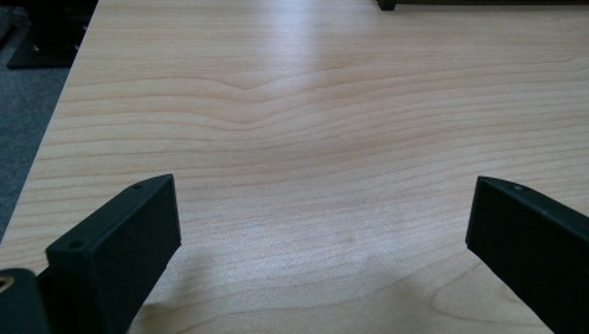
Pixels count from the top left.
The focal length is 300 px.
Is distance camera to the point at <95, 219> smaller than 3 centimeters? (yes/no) No.
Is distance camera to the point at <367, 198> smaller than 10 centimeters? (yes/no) No.
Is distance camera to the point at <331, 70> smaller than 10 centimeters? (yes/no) No.
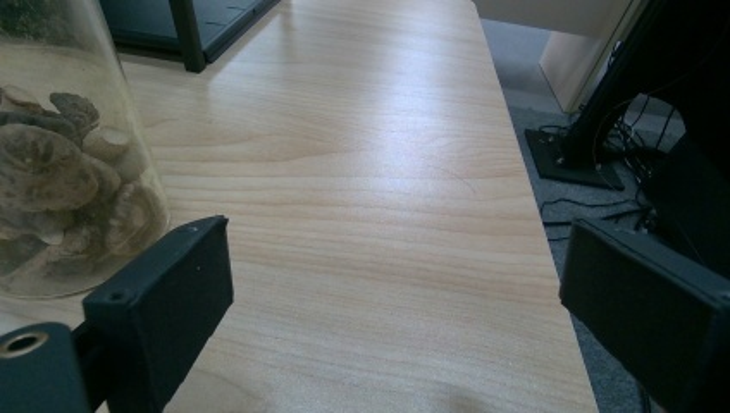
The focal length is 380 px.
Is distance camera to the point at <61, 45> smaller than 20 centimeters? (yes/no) Yes.
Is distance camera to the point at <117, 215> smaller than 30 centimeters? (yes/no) Yes.
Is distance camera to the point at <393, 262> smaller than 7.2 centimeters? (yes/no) No.
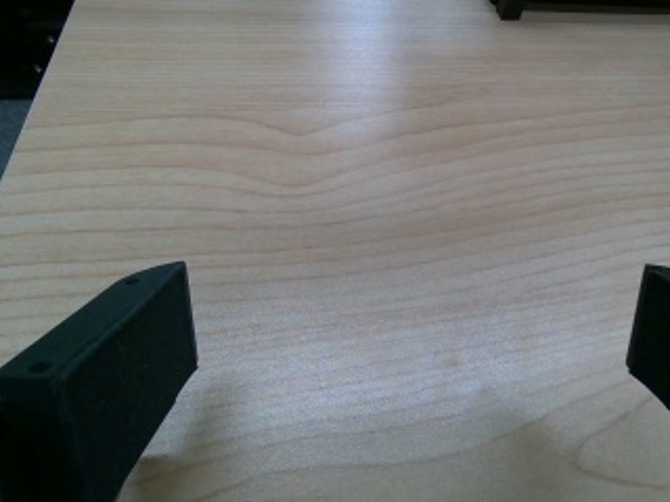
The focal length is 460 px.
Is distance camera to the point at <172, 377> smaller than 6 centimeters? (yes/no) No.
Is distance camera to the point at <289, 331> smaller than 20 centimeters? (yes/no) Yes.
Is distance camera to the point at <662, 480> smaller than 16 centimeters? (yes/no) Yes.
